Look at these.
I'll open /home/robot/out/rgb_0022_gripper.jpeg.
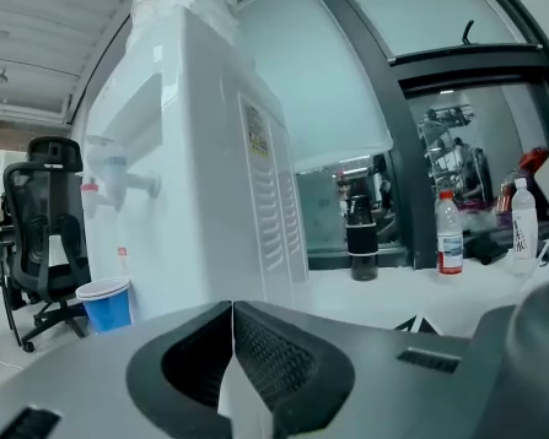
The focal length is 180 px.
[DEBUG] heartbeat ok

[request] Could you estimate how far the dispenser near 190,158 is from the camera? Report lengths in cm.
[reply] 11.2
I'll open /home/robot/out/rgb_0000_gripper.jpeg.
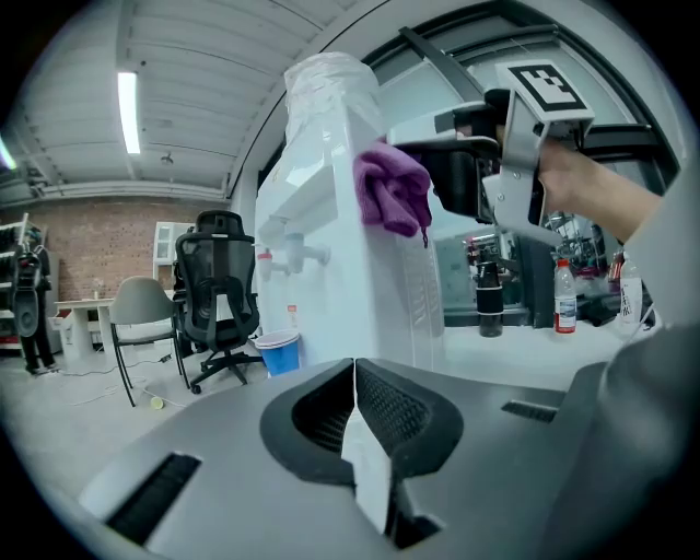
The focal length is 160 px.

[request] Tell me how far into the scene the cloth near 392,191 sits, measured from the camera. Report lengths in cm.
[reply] 13.0
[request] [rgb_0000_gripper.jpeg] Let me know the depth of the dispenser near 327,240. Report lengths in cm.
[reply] 21.4
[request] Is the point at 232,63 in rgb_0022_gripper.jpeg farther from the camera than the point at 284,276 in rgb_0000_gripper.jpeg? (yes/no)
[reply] No
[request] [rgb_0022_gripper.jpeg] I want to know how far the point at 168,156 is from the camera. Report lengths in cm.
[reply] 11.3
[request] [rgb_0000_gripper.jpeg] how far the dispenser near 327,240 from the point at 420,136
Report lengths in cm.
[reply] 15.6
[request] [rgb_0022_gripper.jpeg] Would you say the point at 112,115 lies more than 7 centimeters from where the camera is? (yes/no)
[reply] Yes
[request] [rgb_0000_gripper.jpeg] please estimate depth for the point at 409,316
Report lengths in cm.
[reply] 19.8
